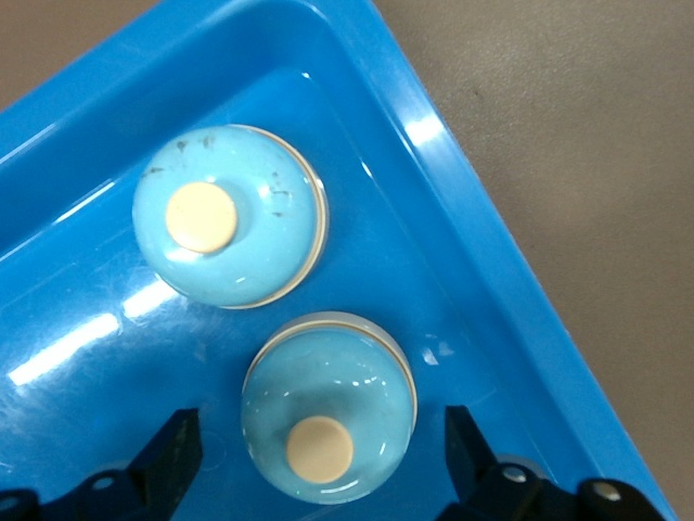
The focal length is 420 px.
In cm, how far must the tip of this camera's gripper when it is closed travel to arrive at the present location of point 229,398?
3.8

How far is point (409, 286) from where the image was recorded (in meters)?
0.159

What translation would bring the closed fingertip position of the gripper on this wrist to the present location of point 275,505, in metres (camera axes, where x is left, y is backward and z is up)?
(0.019, -0.006, -0.040)

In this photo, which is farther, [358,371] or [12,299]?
[12,299]

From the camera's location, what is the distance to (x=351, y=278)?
159mm

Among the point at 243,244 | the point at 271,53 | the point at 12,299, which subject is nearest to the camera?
the point at 243,244

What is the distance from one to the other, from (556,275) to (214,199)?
126 millimetres

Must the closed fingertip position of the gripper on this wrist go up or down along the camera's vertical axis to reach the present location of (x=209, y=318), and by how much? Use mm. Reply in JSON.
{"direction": "up", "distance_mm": 38}

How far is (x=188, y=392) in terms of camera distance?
167mm

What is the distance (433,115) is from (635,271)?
10.3 centimetres

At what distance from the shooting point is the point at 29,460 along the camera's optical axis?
0.562 ft

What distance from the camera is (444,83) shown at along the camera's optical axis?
15.4cm

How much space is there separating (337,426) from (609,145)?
14.0 centimetres

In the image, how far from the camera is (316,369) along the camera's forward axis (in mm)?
128

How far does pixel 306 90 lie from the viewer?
0.153 metres

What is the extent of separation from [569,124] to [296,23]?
104mm

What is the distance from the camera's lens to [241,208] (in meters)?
0.120

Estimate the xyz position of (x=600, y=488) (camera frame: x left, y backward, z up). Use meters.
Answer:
(-0.058, -0.096, -0.052)

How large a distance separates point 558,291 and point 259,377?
4.52 inches

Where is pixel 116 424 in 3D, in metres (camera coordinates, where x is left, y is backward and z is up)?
(0.095, -0.169, -0.066)

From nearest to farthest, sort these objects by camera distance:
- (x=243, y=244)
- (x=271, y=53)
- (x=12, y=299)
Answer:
1. (x=243, y=244)
2. (x=271, y=53)
3. (x=12, y=299)

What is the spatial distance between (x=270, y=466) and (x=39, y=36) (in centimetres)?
17.8

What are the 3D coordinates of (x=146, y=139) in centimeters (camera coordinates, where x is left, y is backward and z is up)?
(7.3, -15.1, 4.4)

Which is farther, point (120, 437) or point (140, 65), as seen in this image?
point (120, 437)

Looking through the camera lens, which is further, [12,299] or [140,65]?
[12,299]

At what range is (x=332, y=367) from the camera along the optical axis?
12.9 cm

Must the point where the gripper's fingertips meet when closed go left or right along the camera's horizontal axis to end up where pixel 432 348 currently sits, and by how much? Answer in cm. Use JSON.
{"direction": "right", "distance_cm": 4.2}
